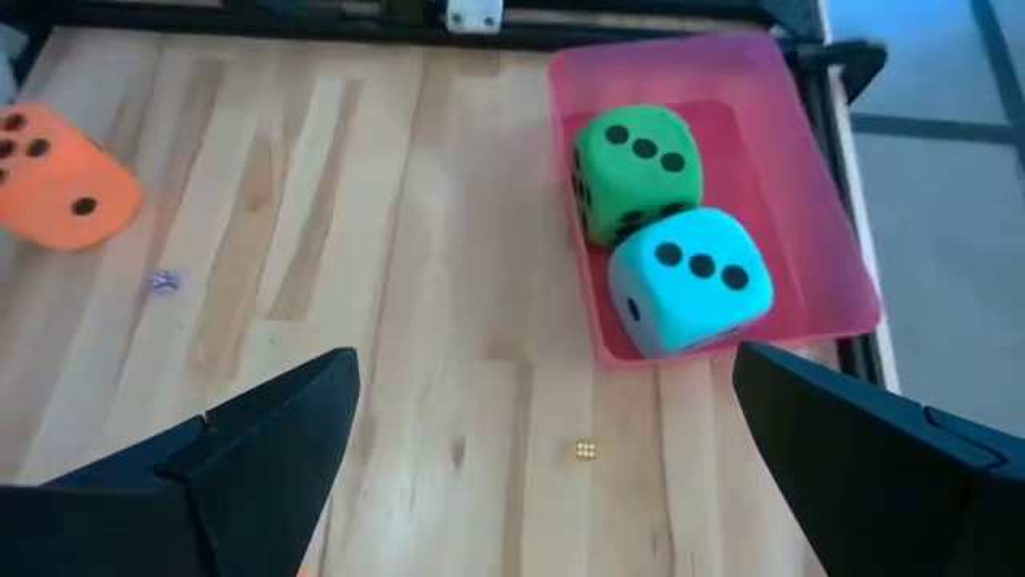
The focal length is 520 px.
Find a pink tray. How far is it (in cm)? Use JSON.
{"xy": [716, 77], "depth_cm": 45.9}
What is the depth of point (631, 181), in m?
0.352
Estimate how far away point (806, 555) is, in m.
0.342
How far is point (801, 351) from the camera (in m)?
0.390
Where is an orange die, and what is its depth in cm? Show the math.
Pixel: (69, 191)
Edge pixels: (71, 125), (71, 249)
Size in pixels = 249 - 125 = 124 px
Actual size ≈ 9.5 cm
Distance from the camera = focal length · actual size / size in pixels = 520 · 9.5 / 124 = 39.8 cm
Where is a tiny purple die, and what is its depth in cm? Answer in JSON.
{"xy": [165, 279], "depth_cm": 40.6}
